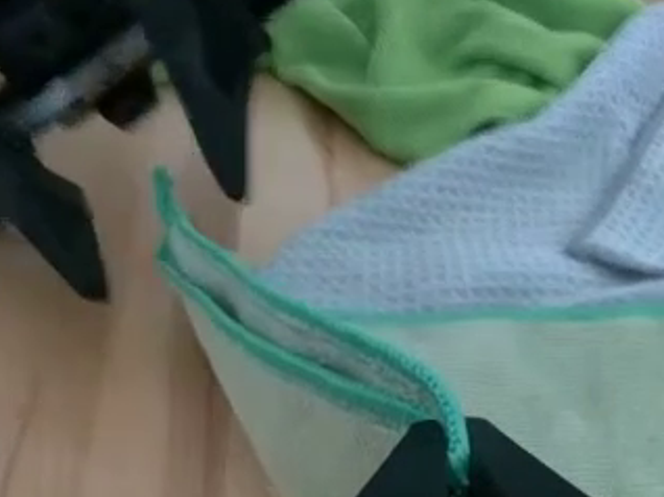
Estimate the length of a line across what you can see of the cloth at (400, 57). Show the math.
Actual size ≈ 17.2 cm
Edges: (272, 57), (591, 57)
Size in the image = 591 − 272 = 319 px
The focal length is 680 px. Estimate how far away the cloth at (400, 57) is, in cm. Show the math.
Distance = focal length × actual size / size in the image = 680 × 17.2 / 319 = 36.7 cm
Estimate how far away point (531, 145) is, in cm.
31.9
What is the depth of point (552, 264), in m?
0.30
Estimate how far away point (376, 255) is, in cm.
29.7
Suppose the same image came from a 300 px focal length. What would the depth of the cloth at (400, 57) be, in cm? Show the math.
Distance = focal length × actual size / size in the image = 300 × 17.2 / 319 = 16.2 cm
